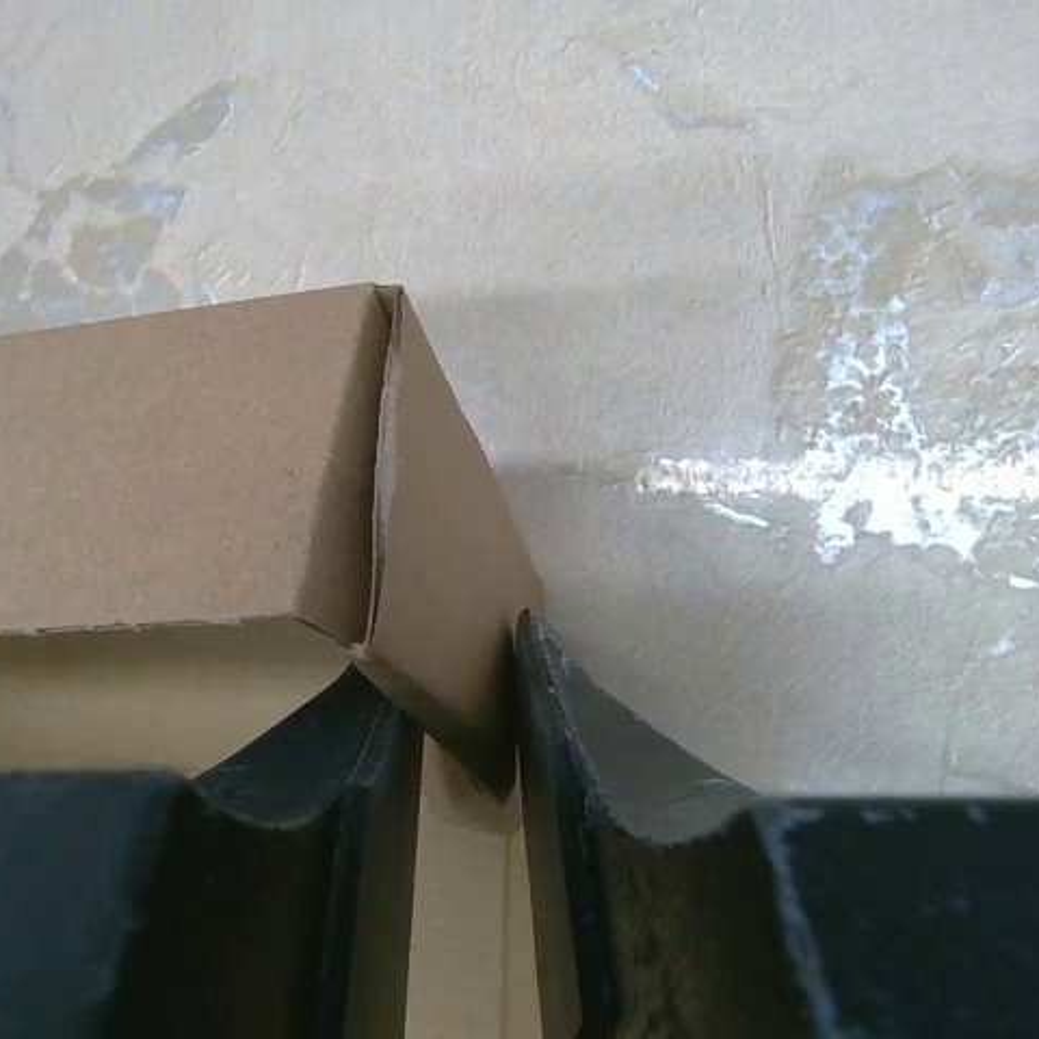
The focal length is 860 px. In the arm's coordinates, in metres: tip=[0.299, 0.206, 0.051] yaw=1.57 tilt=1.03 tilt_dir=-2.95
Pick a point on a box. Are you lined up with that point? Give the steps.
Box: at (50, 540)
Where the gripper would land if lowered vertically: (470, 635)
Gap right in the image ≈ -0.031 m
Gap up in the image ≈ 0.011 m
Image right, in the arm's axes = (cos(yaw), sin(yaw)) = (cos(1.57), sin(1.57)) = (0.001, 1.000)
Image up, in the arm's axes = (-sin(yaw), cos(yaw)) = (-1.000, 0.001)
Move = gap right × image right + gap up × image up = -0.031 × (0.001, 1.000) + 0.011 × (-1.000, 0.001) = (-0.011, -0.031) m
New position = tip + move = (0.299, 0.206) + (-0.011, -0.031) = (0.288, 0.175) m
Length of the move = √((-0.011)² + (-0.031)²) = 0.033 m
Lined up (within 0.02 m)? 0.033 ≥ 0.02, so no
